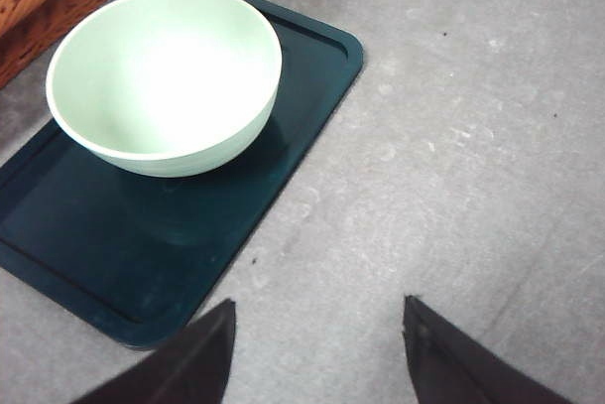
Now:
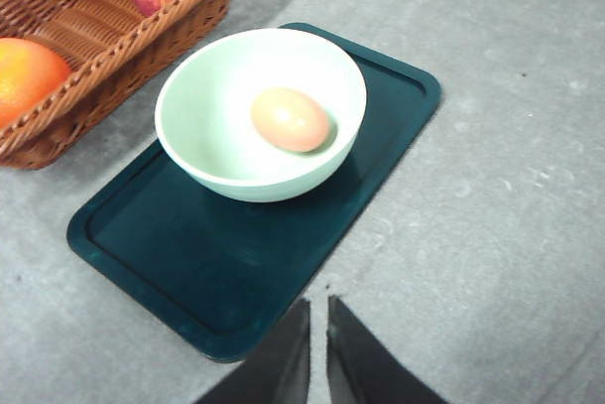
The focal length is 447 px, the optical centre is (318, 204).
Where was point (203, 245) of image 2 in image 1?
[116, 227]
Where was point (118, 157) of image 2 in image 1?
[14, 136]
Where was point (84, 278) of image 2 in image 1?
out of view
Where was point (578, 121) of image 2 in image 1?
[497, 79]
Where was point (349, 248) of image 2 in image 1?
[275, 220]
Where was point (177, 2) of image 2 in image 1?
out of view
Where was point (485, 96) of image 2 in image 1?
[407, 57]
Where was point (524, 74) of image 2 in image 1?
[445, 34]
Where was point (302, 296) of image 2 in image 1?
[228, 273]
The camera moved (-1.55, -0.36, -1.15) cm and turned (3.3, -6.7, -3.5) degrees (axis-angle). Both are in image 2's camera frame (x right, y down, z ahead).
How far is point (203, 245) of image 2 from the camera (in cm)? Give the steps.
Same point in image 1: (116, 227)
Lens distortion: small
Without the rotation = (116, 227) rotated by (-3.3, 6.7, 3.5) degrees = (174, 241)
Shift in x = 174 - 203 = -29 px
Pixels from centre = 174 - 318 = -144 px
Depth = (focal length × move right - pixels from centre × move ahead) / shift = (447 × (-1.55) - (-144) × (-1.15)) / (-29) = (-692.85 - 165.6) / (-29) = -858.45 / (-29) = 29.6 cm
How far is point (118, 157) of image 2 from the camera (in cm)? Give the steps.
Same point in image 1: (14, 136)
Lens distortion: small
Without the rotation = (14, 136) rotated by (-3.3, 6.7, 3.5) degrees = (91, 150)
Shift in x = 91 - 118 = -27 px
Pixels from centre = 91 - 318 = -227 px
Depth = (focal length × move right - pixels from centre × move ahead) / shift = (447 × (-1.55) - (-227) × (-1.15)) / (-27) = (-692.85 - 261.05) / (-27) = -953.9 / (-27) = 35.3 cm
